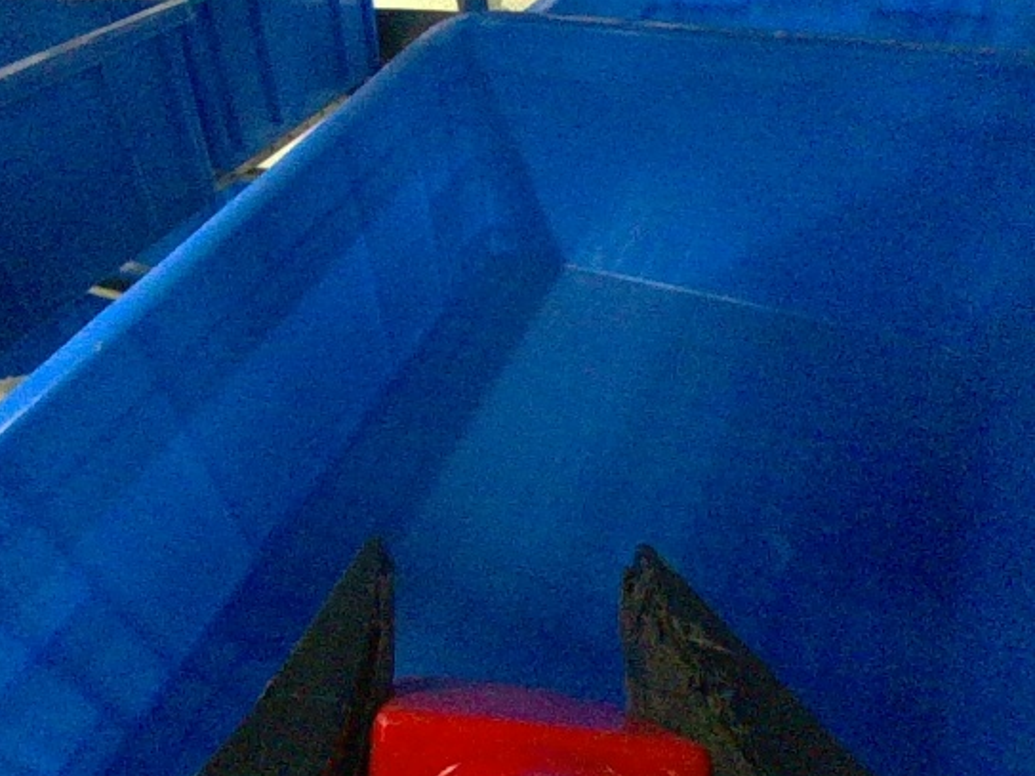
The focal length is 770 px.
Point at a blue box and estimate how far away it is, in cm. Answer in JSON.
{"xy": [8, 136], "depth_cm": 50.8}
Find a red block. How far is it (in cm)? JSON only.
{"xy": [466, 755], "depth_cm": 7.2}
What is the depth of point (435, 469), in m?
0.415
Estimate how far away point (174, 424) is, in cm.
29.9
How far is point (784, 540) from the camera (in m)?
0.364
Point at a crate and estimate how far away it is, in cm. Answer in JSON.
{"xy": [283, 40], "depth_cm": 78.2}
